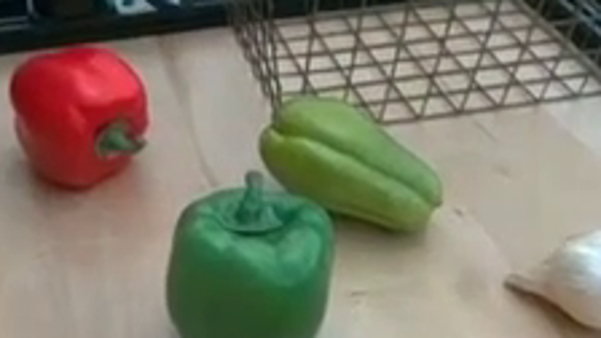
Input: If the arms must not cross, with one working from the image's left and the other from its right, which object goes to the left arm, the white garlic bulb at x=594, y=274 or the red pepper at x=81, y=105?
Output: the red pepper
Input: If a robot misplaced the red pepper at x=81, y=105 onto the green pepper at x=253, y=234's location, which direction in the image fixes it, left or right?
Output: left
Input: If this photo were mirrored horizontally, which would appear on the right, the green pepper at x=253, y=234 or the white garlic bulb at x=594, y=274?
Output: the green pepper
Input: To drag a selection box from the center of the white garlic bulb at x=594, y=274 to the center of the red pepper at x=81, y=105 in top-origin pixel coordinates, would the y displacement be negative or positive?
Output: negative
